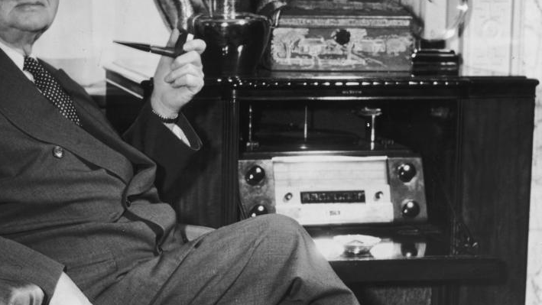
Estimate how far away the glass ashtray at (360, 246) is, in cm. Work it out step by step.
Edge pixels: (336, 239), (380, 239)
Actual size ≈ 11.8 cm
Apparent size = 380 - 336 = 44 px
Focal length ≈ 970 px
Depth = focal length × actual size / apparent size = 970 × 11.8 / 44 = 260.1 cm
